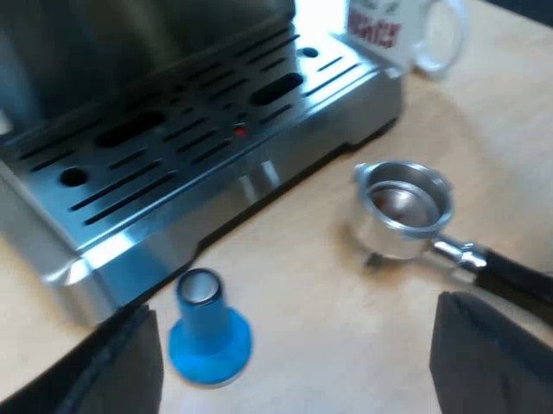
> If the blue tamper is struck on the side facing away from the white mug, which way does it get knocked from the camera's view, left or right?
right
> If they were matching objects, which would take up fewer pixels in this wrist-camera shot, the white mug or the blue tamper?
the white mug
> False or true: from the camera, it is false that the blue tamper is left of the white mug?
false
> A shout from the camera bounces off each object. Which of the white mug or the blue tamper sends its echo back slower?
the white mug
